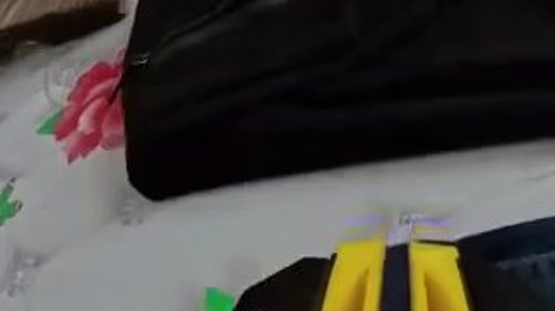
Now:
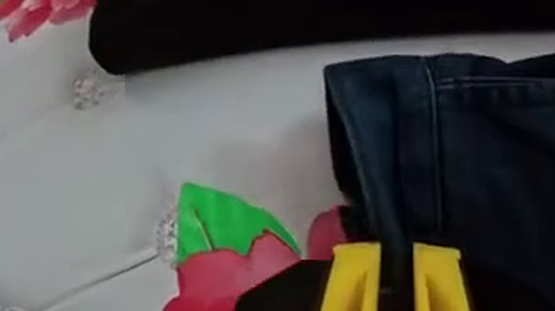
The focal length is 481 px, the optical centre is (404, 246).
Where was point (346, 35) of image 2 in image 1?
[328, 163]
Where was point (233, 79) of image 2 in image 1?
[242, 203]
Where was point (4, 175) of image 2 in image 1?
[69, 275]
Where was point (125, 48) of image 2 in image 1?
[159, 180]
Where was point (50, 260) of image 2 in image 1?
out of view
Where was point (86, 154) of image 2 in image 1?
[133, 262]
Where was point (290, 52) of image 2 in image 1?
[285, 179]
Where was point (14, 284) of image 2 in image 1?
out of view
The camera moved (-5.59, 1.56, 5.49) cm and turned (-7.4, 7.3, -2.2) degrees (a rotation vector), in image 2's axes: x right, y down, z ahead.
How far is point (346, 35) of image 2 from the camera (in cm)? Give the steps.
Same point in image 1: (328, 163)
Lens distortion: too large to triangulate
Depth by eye ≈ 24.0 cm
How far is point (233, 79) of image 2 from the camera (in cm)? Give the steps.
Same point in image 1: (242, 203)
Lens distortion: too large to triangulate
Depth by eye ≈ 23.8 cm
